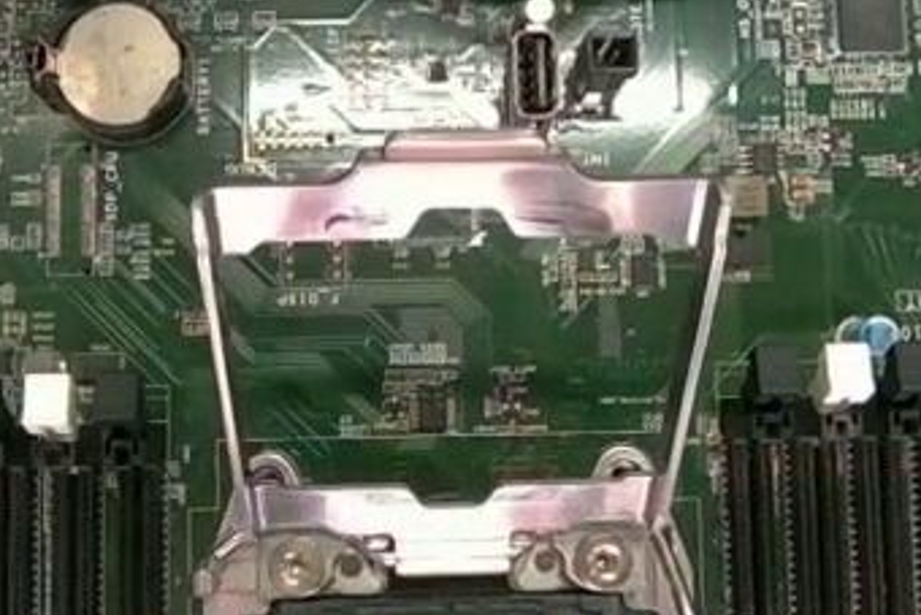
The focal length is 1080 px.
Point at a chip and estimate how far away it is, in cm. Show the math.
Position in the image: (868, 9)
Opposite edges: (835, 18), (906, 18)
Apparent span = 906 − 835 = 71 px
Physical span ≈ 1.2 cm
Depth = focal length × physical span / apparent span = 1080 × 1.2 / 71 = 18.3 cm
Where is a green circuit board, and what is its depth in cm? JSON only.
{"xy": [819, 74], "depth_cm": 17.6}
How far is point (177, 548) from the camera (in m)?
0.166
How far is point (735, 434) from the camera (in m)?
0.168
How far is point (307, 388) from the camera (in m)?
0.170
